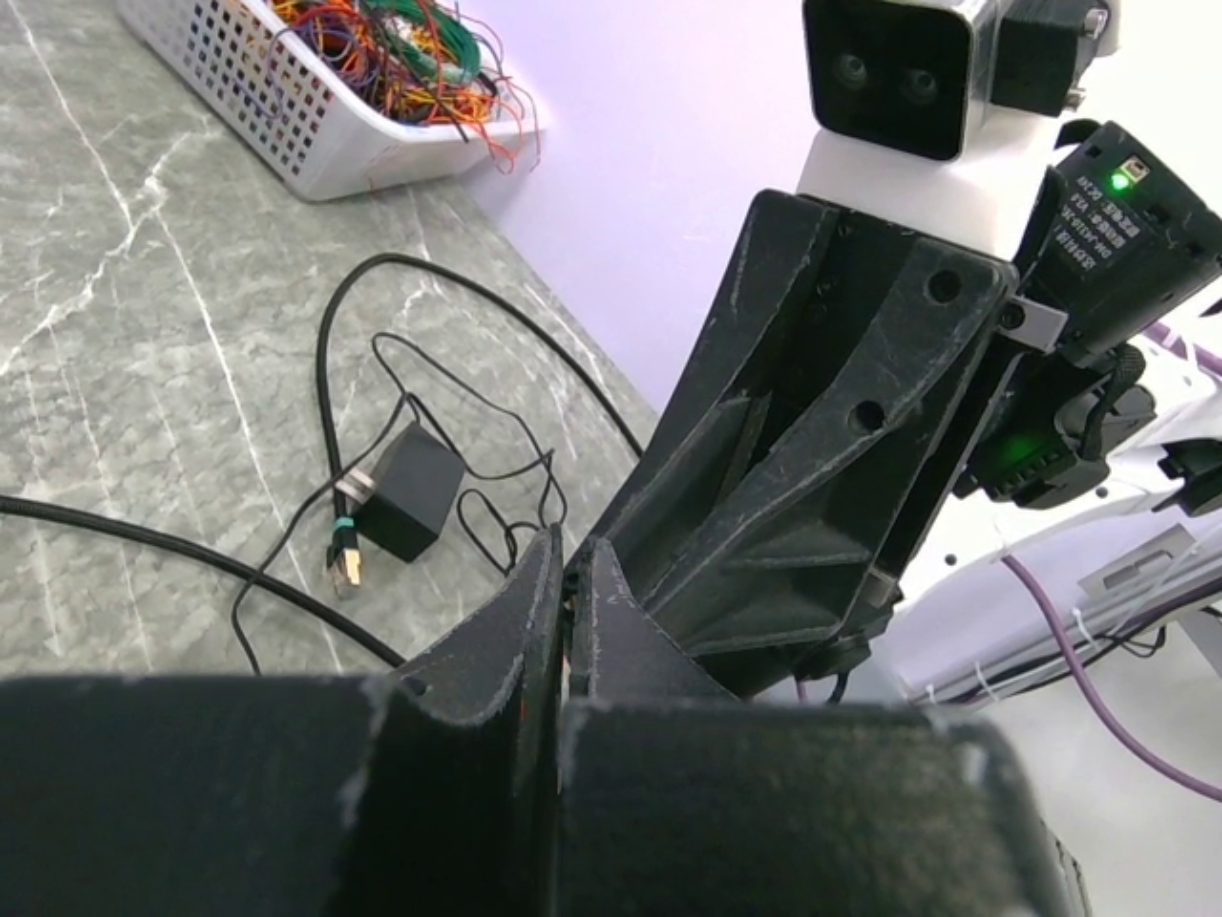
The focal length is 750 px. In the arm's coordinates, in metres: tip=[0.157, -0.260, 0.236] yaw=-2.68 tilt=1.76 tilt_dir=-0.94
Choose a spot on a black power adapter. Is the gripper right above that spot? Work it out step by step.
Black power adapter: at (409, 495)
Going straight down, the gripper lands at: (150, 914)
Offset right in the image ≈ 0.023 m
Offset up in the image ≈ 0.210 m
Image right, in the arm's axes = (cos(yaw), sin(yaw)) = (cos(-2.68), sin(-2.68)) = (-0.895, -0.445)
Image up, in the arm's axes = (-sin(yaw), cos(yaw)) = (0.445, -0.895)
Move = offset right × image right + offset up × image up = 0.023 × (-0.895, -0.445) + 0.210 × (0.445, -0.895) = (0.073, -0.198) m
Goal = tip + move = (0.157, -0.260) + (0.073, -0.198) = (0.230, -0.458) m
Distance to move = √(0.073² + (-0.198)²) = 0.211 m
Lined up (within 0.02 m)? 0.211 ≥ 0.02, so no
